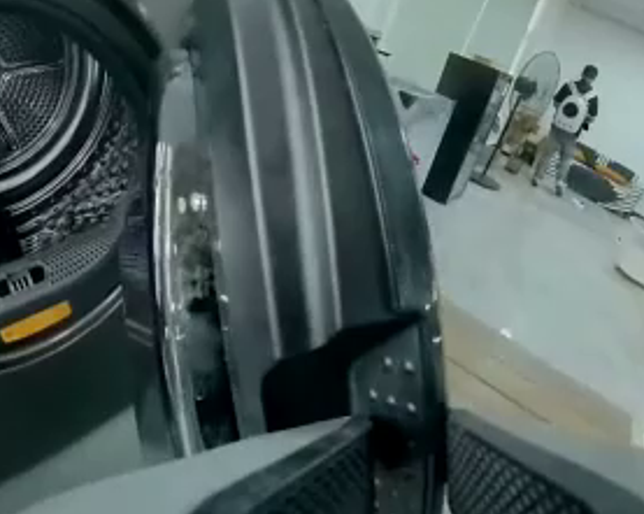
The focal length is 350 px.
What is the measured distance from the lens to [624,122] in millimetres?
3747

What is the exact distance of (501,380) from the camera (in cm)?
103.8

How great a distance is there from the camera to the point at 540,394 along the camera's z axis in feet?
3.377

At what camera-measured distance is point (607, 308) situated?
1844mm

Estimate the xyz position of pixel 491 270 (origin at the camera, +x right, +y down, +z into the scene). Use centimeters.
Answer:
(99.5, 8.7, 190.1)

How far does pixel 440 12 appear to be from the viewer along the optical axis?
2224 mm

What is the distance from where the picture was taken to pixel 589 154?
4.201 meters

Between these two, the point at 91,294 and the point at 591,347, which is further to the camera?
the point at 591,347

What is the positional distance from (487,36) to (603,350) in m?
3.201

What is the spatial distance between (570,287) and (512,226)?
2.509 ft

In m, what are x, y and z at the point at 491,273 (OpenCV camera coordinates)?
(0.987, 0.101, 1.887)

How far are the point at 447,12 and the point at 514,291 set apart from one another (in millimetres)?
2208

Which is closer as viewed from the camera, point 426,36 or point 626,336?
point 626,336

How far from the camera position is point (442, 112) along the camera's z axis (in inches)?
62.23

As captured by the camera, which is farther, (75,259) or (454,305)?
(454,305)

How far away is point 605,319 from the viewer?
5.674ft

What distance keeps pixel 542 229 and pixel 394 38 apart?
203.7 cm
